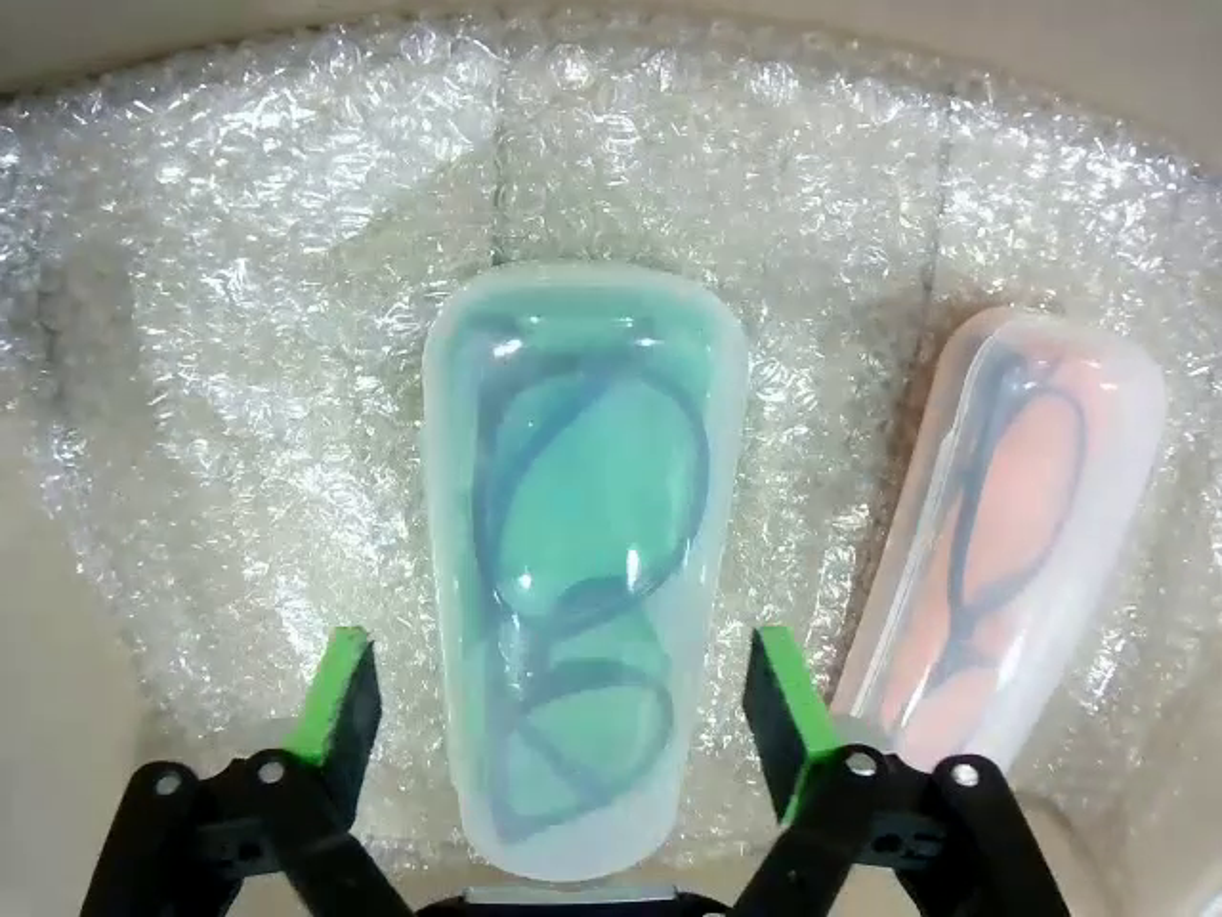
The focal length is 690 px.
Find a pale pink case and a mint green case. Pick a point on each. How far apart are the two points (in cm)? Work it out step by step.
Pale pink case: pixel (1011, 537), depth ≈ 14.5 cm
Mint green case: pixel (583, 556), depth ≈ 13.7 cm
Offset across the image ≈ 10.0 cm
Depth offset = 14.5 - 13.7 = 0.8 cm
Distance = sqrt(offset across the image^2 + depth offset^2) = sqrt(10.0^2 + 0.8^2) = 10.0 cm
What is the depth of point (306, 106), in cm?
10.7
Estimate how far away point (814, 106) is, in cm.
11.4
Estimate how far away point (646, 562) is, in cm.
14.0
